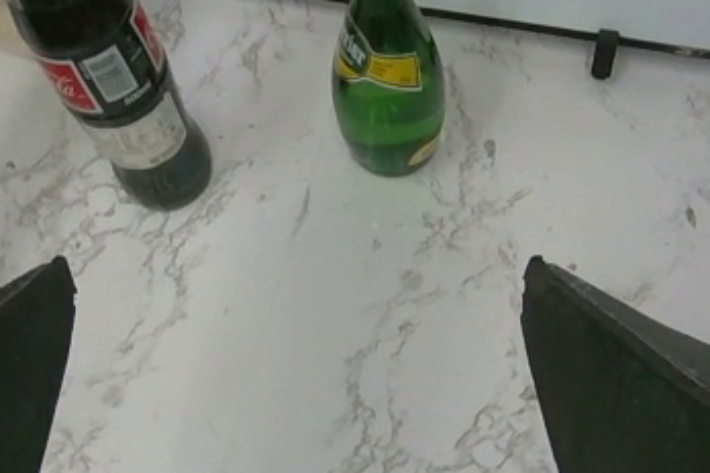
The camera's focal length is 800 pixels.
approach-axis distance from the fingertips to the dark bottle @ (78, 17) (inches):
9
the dark bottle @ (78, 17) left or right of hand:
left
the small green bottle @ (386, 80) separation from fingertips (inches):
12
